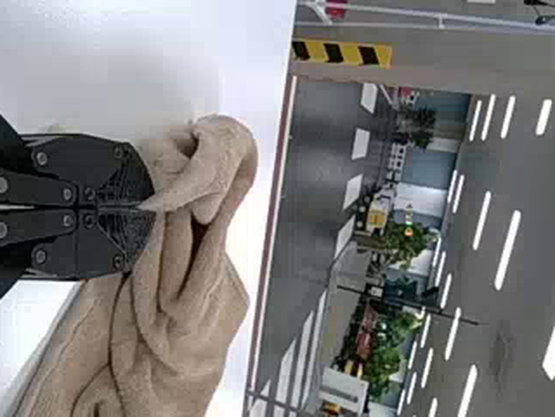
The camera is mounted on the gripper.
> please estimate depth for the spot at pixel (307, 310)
The spot at pixel (307, 310) sits about 5.43 metres away.
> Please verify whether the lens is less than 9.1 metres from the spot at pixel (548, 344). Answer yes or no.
Yes
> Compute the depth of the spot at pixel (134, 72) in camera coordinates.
Maybe 0.28 metres.
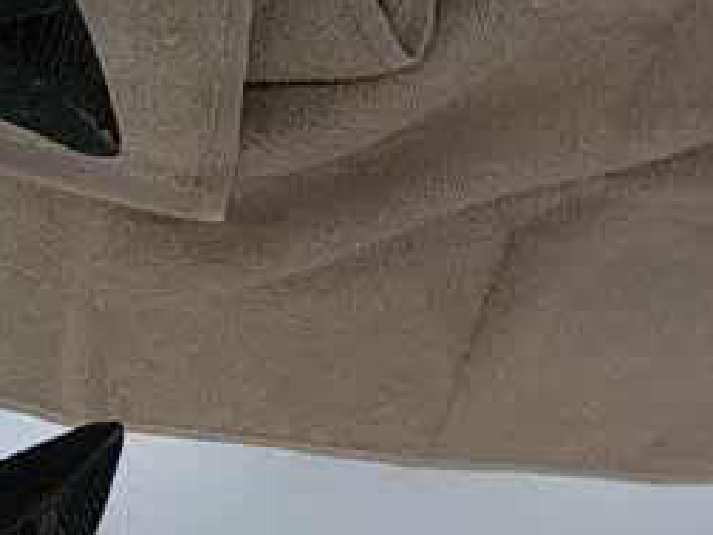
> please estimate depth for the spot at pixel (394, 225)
The spot at pixel (394, 225) sits about 0.28 metres away.
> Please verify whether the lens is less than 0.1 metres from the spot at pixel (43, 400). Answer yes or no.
No
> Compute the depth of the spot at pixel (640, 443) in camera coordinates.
Maybe 0.36 metres.
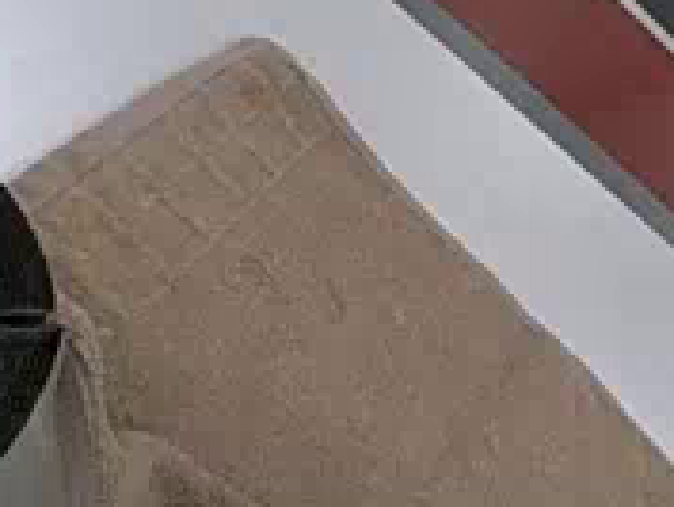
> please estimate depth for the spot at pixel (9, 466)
The spot at pixel (9, 466) sits about 0.27 metres away.
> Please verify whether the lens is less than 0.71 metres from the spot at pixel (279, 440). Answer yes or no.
Yes
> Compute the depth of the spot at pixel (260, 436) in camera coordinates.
Maybe 0.33 metres.
